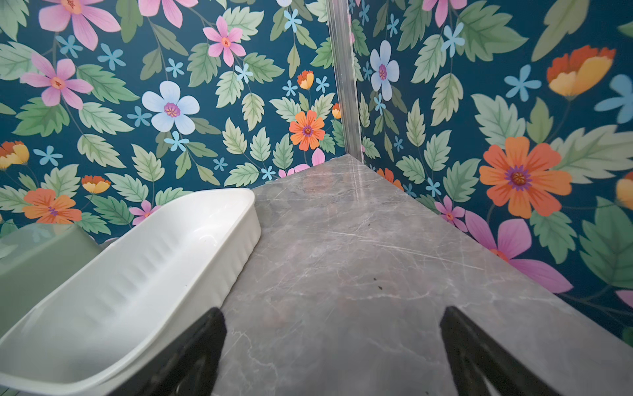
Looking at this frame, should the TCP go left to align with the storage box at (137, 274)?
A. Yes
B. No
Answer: A
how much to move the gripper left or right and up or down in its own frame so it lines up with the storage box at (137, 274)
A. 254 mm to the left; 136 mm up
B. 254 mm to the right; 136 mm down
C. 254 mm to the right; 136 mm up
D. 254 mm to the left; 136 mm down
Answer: D
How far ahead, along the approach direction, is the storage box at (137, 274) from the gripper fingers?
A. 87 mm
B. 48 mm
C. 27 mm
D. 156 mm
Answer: D
